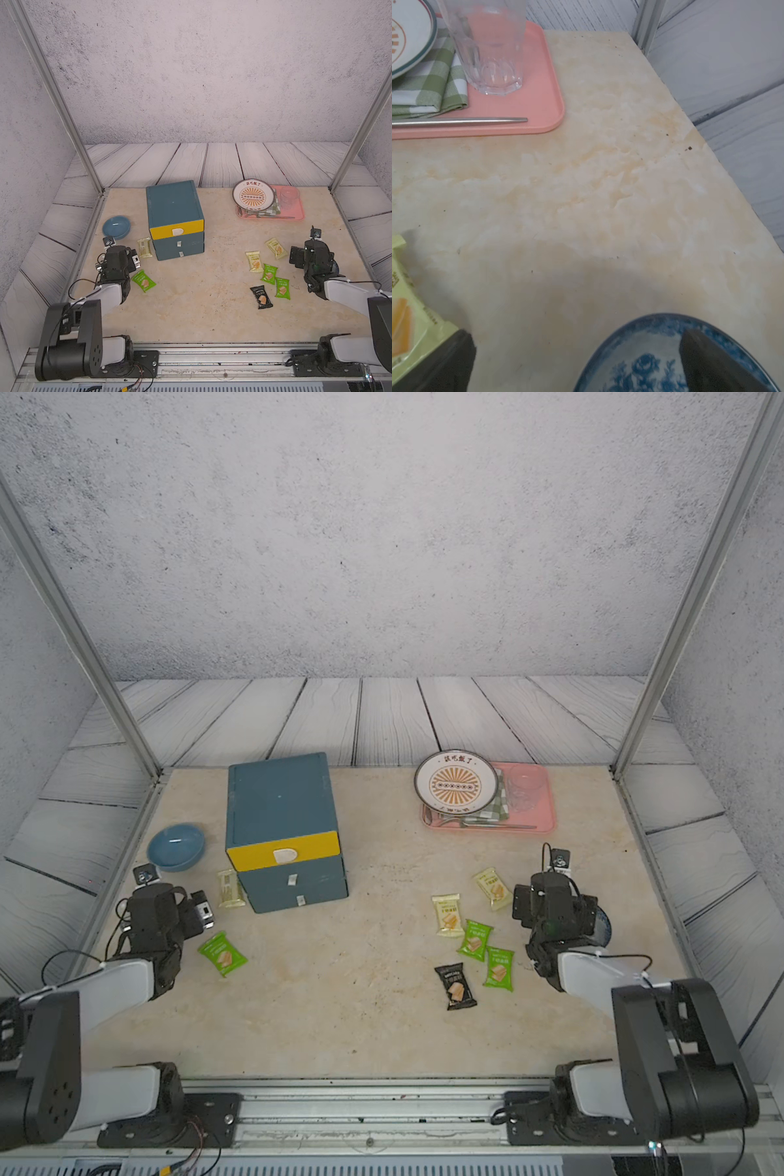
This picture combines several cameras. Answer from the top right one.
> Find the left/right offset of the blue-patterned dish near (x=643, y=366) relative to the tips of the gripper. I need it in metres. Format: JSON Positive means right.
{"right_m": 0.035}
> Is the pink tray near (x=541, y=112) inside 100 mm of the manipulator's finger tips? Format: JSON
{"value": false}
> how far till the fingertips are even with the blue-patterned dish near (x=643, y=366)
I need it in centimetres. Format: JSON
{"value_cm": 2.0}
